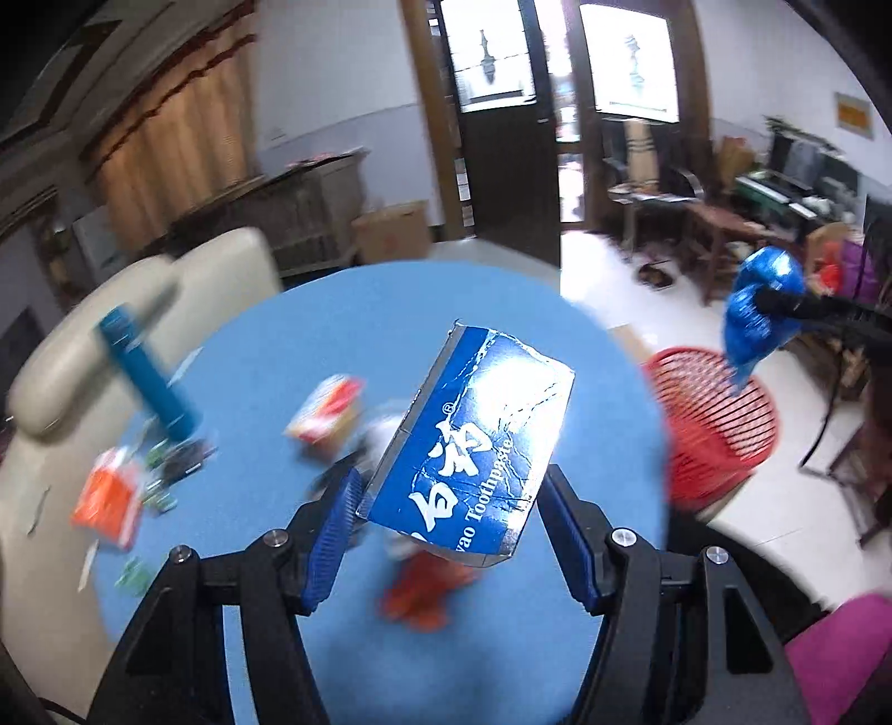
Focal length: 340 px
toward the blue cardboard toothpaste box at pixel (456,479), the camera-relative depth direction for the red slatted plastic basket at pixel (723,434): closer
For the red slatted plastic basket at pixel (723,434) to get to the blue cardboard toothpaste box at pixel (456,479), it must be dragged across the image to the left.
